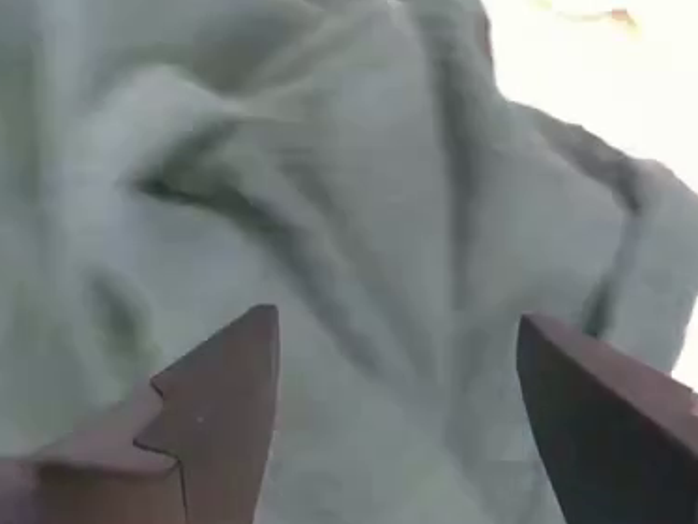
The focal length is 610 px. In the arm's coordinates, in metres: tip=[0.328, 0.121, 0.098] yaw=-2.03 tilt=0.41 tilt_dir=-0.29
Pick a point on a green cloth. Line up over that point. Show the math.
Green cloth: pixel (232, 137)
Where the gripper would land: (398, 308)
Error right in the image ≈ -0.044 m
Error up in the image ≈ 0.045 m
Image right, in the arm's axes = (cos(yaw), sin(yaw)) = (cos(-2.03), sin(-2.03)) = (-0.443, -0.896)
Image up, in the arm's axes = (-sin(yaw), cos(yaw)) = (0.896, -0.443)
Move = error right × image right + error up × image up = -0.044 × (-0.443, -0.896) + 0.045 × (0.896, -0.443) = (0.060, 0.019) m
Goal = tip + move = (0.328, 0.121) + (0.060, 0.019) = (0.388, 0.140) m
Distance to move = √(0.060² + 0.019²) = 0.063 m
Lined up to begin with (within 0.02 m)? 0.063 ≥ 0.02, so no
